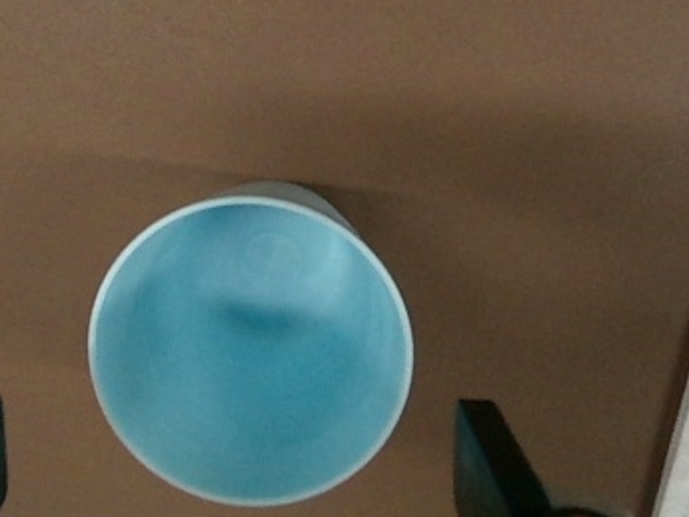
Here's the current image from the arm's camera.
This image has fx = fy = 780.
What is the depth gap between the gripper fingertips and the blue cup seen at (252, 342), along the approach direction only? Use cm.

9

